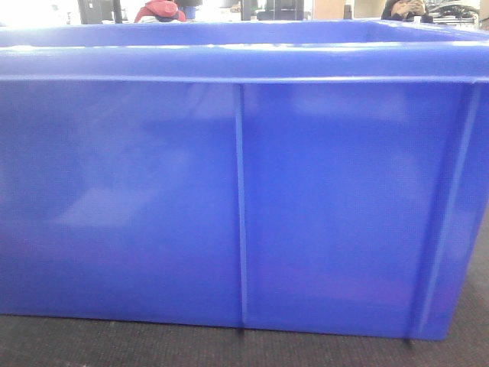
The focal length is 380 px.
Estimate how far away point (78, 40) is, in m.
0.494
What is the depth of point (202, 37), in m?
0.481
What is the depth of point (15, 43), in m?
0.491
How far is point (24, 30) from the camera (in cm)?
49.9
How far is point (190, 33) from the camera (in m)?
0.481
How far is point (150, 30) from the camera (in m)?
0.483
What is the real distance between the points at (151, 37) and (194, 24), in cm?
5.9
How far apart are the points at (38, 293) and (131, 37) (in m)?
0.361
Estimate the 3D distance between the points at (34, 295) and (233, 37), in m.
0.369
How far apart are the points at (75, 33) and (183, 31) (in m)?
0.145
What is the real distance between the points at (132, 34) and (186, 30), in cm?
7.2
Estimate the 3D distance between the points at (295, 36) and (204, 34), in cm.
11.5
